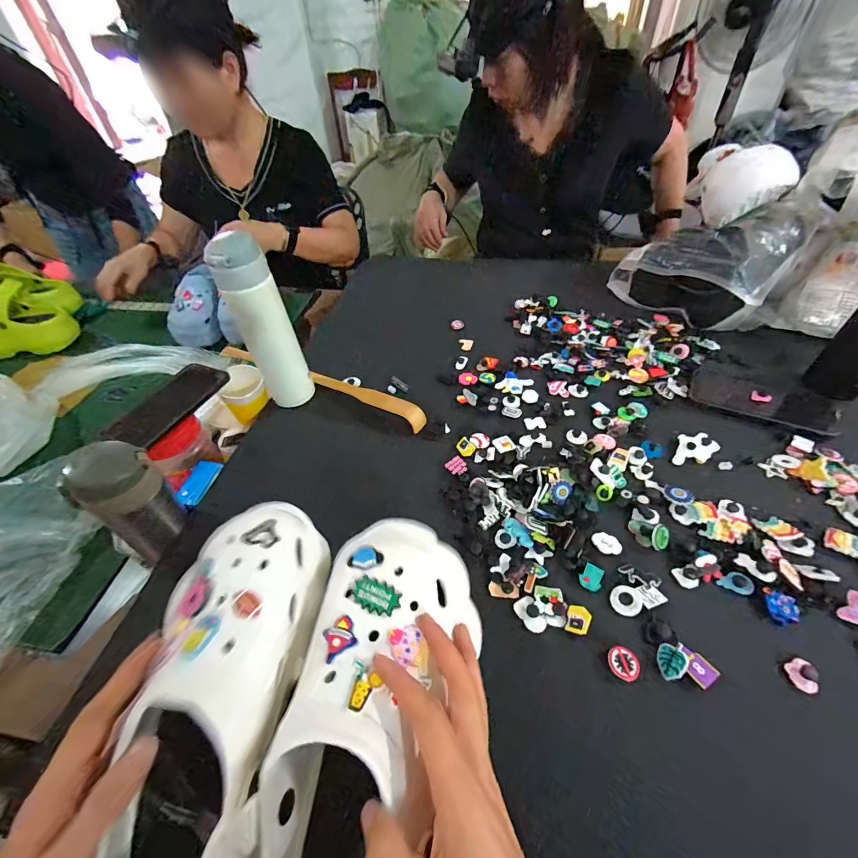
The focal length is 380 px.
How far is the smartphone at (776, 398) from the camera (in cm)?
52.8
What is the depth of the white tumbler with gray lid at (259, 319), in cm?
49.7
